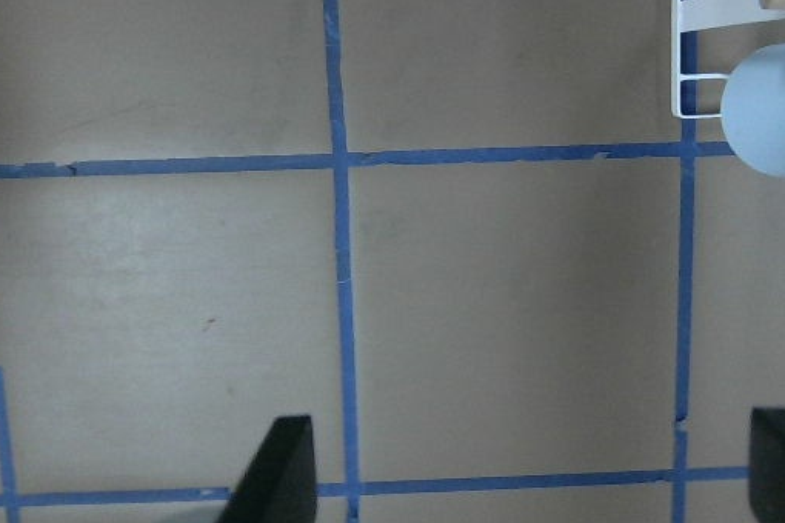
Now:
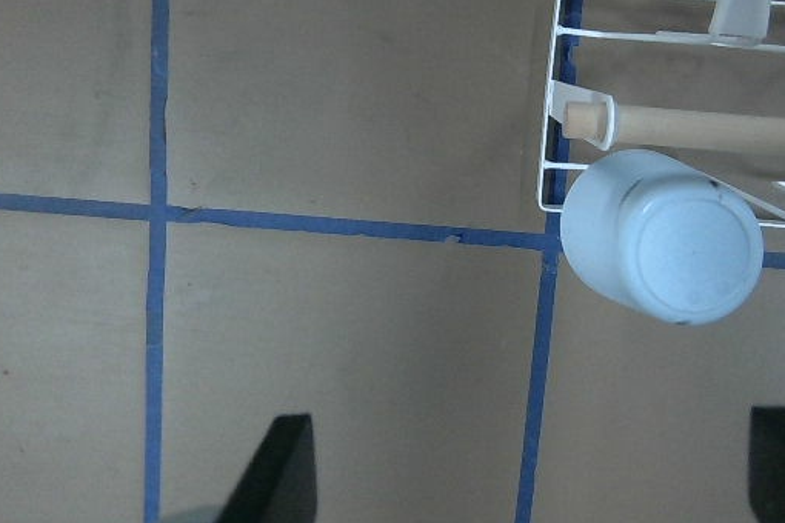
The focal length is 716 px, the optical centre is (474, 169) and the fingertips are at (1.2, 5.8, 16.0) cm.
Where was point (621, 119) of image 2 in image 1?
out of view
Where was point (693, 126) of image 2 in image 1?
out of view
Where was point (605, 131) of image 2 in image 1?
out of view
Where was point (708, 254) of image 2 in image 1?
out of view
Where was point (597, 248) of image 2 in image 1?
[773, 118]
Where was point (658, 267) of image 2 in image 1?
out of view
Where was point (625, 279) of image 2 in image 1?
out of view
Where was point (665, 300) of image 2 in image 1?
out of view
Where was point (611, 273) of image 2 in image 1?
out of view
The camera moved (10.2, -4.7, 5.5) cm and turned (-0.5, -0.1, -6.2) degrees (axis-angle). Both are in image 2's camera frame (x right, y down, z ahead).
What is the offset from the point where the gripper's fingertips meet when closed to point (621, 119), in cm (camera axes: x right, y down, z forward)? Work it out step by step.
Match in image 1: out of view, so can't triangulate
Estimated depth ≈ 24.9 cm
Right of the camera = (x − centre x) × depth / focal length = (621 − 474) × 24.9 / 716 = 5.1 cm
Down from the camera = (y − centre y) × depth / focal length = (119 − 169) × 24.9 / 716 = -1.7 cm
From the fingertips = (right, down, depth) − fingertips = (5.1, -1.7, 24.9) − (1.2, 5.8, 16.0) = (3.9, -7.5, 8.9) cm
Between the fingers? no
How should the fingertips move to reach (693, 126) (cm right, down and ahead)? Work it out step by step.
Match in image 1: out of view, so can't triangulate
Estimated depth ≈ 25.0 cm
Right of the camera = (x − centre x) × depth / focal length = (693 − 474) × 25.0 / 716 = 7.6 cm
Down from the camera = (y − centre y) × depth / focal length = (126 − 169) × 25.0 / 716 = -1.5 cm
From the fingertips = (right, down, depth) − fingertips = (7.6, -1.5, 25.0) − (1.2, 5.8, 16.0) = (6.4, -7.3, 9.0) cm
Between the fingers? no
